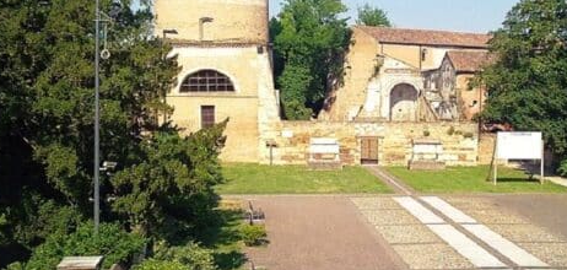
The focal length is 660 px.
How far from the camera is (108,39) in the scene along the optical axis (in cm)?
1769

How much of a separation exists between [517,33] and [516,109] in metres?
3.93

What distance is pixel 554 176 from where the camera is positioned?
32159mm

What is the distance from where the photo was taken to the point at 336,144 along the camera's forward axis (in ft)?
117

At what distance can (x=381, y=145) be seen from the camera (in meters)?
36.5

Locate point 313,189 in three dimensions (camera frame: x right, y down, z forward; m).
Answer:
(1.32, 2.36, 28.66)

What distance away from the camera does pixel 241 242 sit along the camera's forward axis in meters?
19.3

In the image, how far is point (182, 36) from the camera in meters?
37.2

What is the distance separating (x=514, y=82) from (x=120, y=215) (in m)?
22.9

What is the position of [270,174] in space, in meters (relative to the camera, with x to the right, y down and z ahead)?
(-0.60, 1.95, 32.66)

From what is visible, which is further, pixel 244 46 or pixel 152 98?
pixel 244 46

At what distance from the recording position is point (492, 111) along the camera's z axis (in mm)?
34510

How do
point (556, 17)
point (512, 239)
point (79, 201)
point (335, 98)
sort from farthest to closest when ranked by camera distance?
1. point (335, 98)
2. point (556, 17)
3. point (512, 239)
4. point (79, 201)

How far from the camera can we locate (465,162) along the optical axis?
3647cm

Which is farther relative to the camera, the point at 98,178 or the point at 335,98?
the point at 335,98

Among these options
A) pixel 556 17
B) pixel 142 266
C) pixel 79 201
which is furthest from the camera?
pixel 556 17

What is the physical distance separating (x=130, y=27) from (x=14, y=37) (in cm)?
425

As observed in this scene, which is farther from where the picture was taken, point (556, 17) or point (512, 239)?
point (556, 17)

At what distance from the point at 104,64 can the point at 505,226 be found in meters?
13.3

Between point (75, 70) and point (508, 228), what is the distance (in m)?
13.8

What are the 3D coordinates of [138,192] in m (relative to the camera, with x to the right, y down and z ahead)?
(-3.33, 1.31, 15.76)

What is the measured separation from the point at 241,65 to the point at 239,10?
11.1 feet

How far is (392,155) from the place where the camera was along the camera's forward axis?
36.6m
